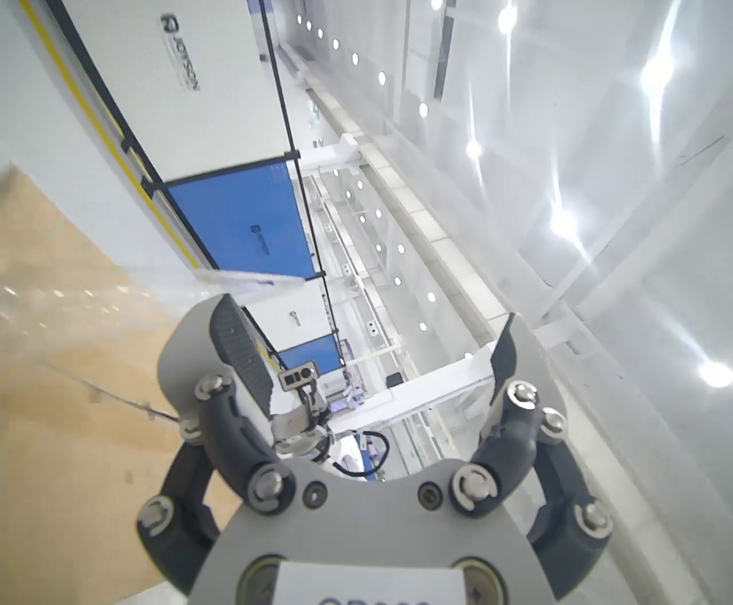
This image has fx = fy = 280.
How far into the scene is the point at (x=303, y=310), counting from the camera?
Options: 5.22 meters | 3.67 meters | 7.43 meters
3.67 meters
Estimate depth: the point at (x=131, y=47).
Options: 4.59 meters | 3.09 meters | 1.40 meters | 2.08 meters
1.40 meters
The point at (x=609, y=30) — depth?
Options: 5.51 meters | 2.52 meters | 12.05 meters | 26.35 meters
2.52 meters
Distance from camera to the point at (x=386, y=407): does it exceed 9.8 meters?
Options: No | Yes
No
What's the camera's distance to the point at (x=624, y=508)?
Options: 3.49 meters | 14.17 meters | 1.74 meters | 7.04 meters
3.49 meters
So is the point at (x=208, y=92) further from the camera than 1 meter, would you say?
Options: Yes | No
Yes
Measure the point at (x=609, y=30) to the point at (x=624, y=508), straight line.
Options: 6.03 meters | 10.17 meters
6.03 meters
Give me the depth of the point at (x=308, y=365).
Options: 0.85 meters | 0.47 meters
0.47 meters
